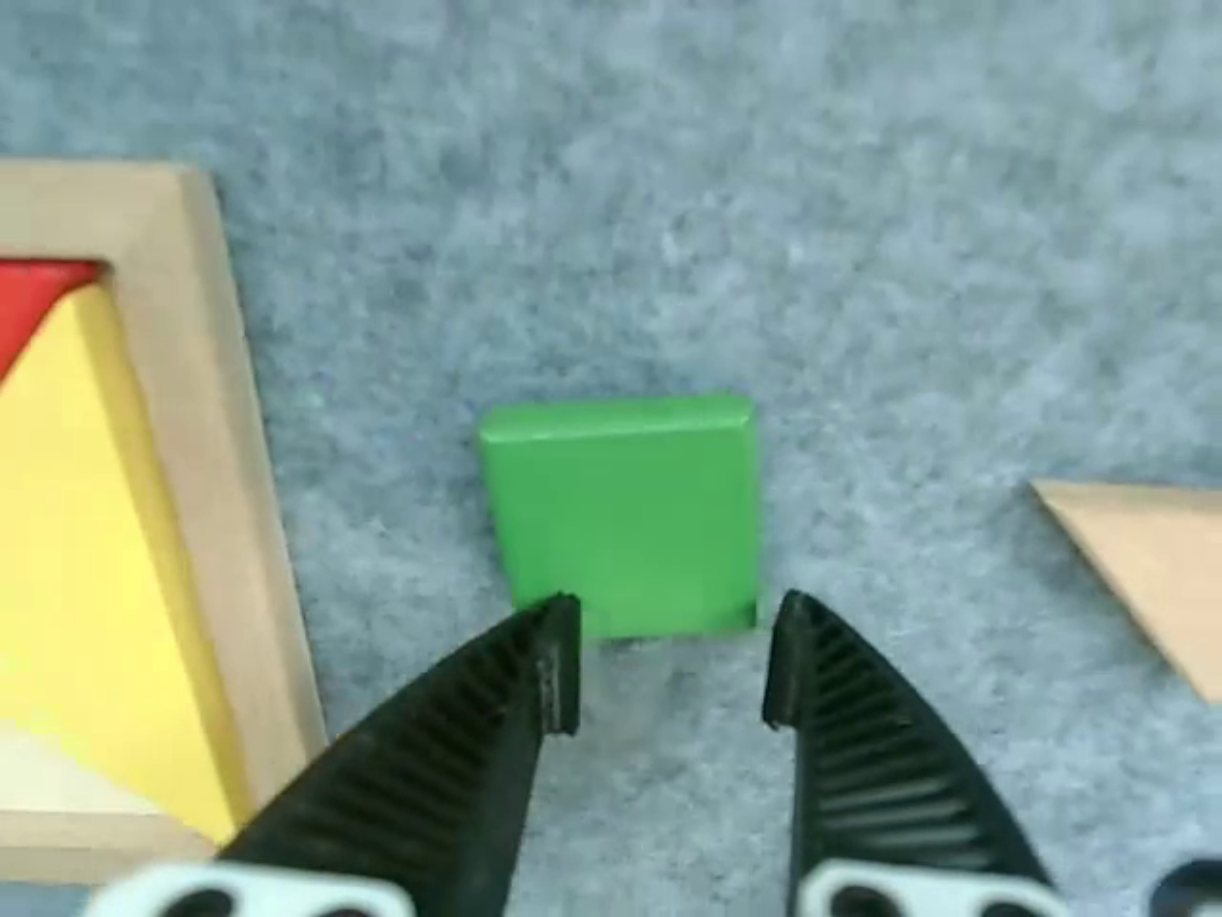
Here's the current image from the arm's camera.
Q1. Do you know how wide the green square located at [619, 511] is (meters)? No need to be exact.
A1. 0.04 meters.

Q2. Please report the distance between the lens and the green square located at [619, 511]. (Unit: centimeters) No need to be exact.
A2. 11 centimeters.

